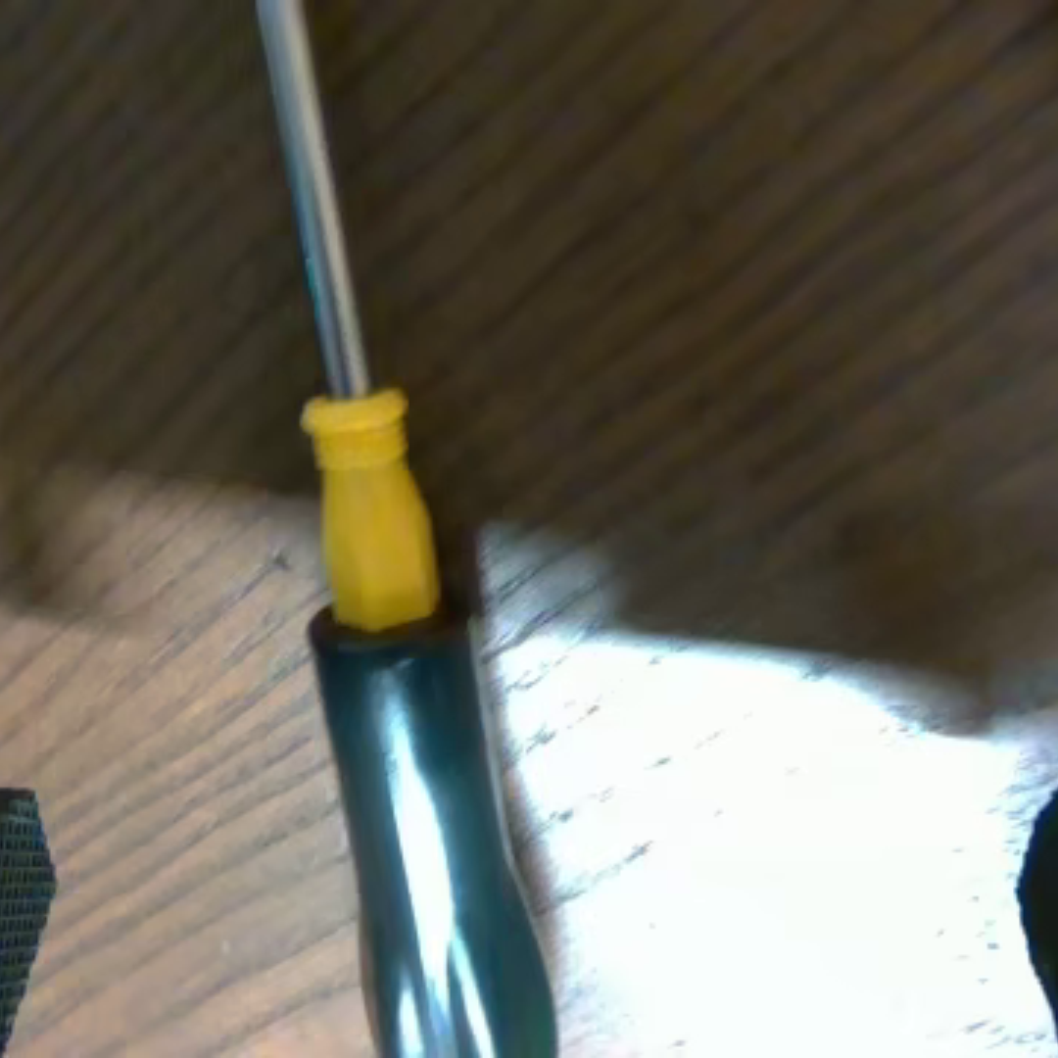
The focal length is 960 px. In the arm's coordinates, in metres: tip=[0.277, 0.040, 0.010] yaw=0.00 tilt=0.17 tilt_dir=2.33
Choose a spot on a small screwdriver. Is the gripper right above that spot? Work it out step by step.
Small screwdriver: pixel (459, 1000)
Where the gripper would land: (507, 797)
Offset right in the picture ≈ -0.004 m
Offset up in the picture ≈ -0.024 m
Picture right, in the arm's axes = (cos(yaw), sin(yaw)) = (cos(0.00), sin(0.00)) = (1.000, 0.000)
Picture up, in the arm's axes = (-sin(yaw), cos(yaw)) = (0.000, 1.000)
Move = offset right × picture right + offset up × picture up = -0.004 × (1.000, 0.000) + (-0.024) × (0.000, 1.000) = (-0.004, -0.024) m
Goal = tip + move = (0.277, 0.040) + (-0.004, -0.024) = (0.273, 0.016) m
Distance to move = √((-0.004)² + (-0.024)²) = 0.024 m
Lined up (within 0.02 m)? 0.024 ≥ 0.02, so no
